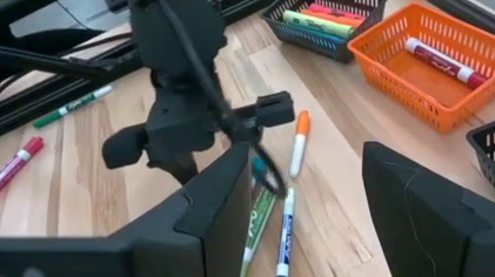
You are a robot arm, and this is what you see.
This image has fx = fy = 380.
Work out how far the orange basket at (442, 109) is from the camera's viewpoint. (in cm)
Depth: 36.0 cm.
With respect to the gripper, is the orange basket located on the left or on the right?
Confirmed: right.
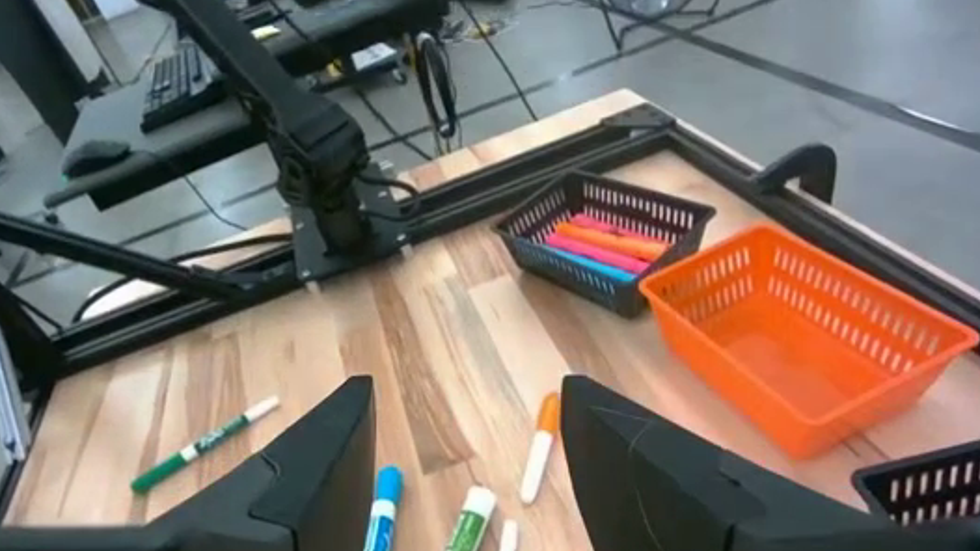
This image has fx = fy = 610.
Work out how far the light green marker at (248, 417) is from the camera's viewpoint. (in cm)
Depth: 52.2 cm.
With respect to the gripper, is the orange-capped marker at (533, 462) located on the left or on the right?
Confirmed: right.
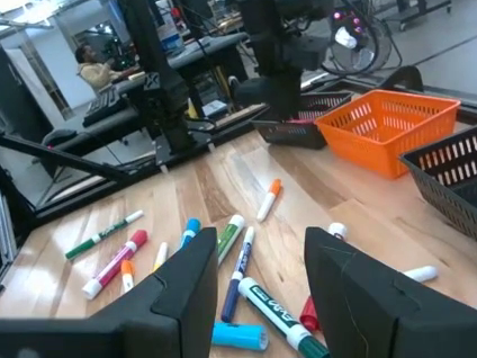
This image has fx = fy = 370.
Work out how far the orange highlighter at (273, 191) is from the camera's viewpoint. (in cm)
Depth: 49.1 cm.
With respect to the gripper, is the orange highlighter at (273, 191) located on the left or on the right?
Confirmed: right.
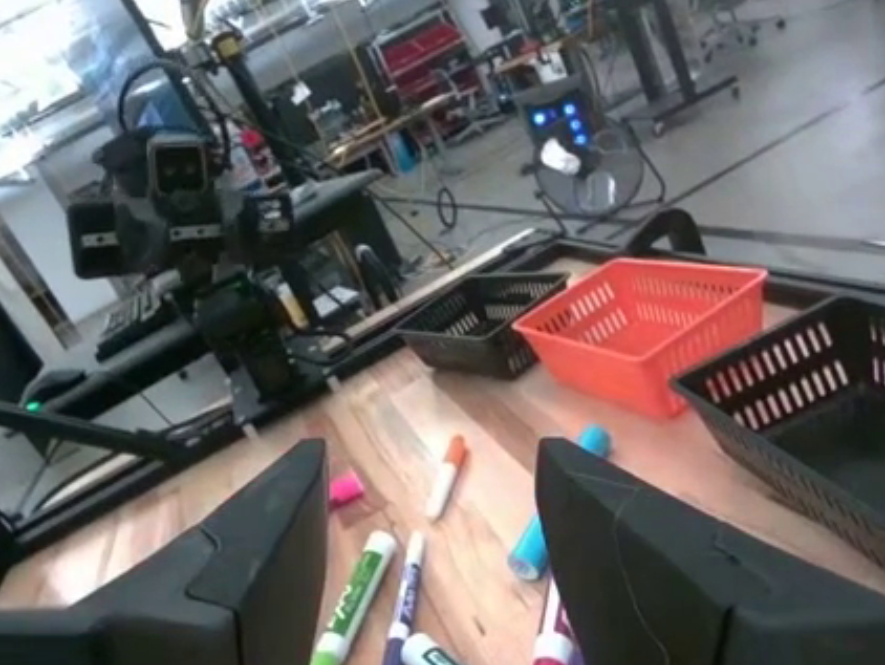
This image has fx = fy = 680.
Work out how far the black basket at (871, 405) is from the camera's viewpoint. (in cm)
Depth: 35.9 cm.
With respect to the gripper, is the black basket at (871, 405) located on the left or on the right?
Confirmed: right.
